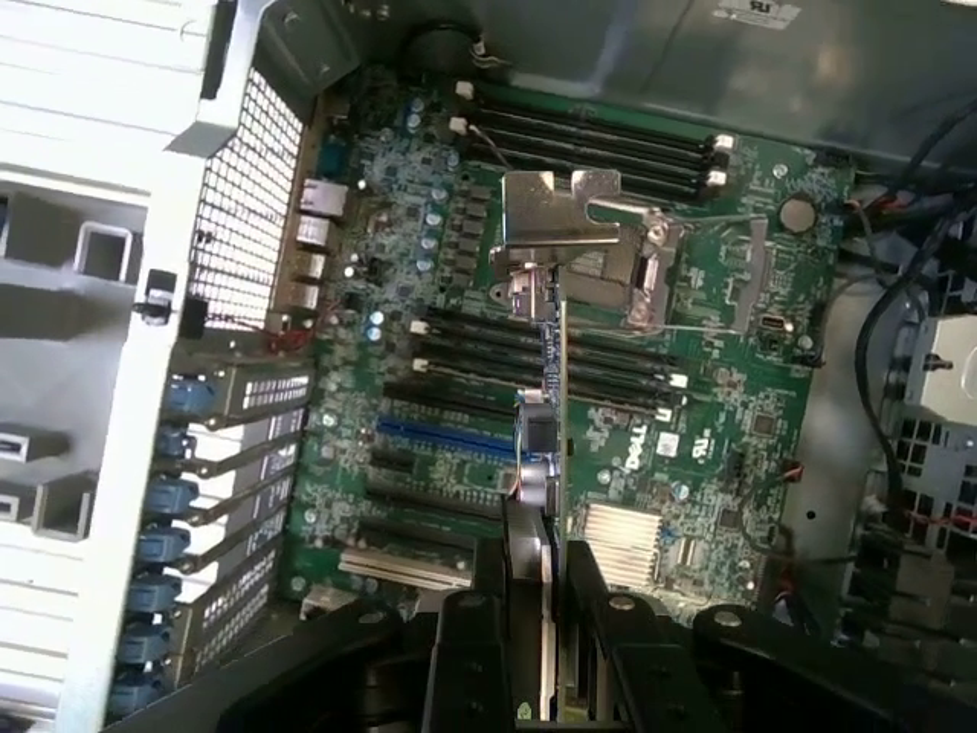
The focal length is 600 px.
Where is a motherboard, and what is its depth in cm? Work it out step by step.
Location: (690, 374)
Edges: (318, 331), (805, 399)
Span in the image = √((805 - 318)² + (399 - 331)²) = 492 px
Physical span ≈ 28.6 cm
Distance = focal length × physical span / span in the image = 600 × 28.6 / 492 = 34.9 cm
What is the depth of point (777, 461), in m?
0.35
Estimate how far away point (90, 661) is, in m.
0.20
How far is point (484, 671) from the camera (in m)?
0.08
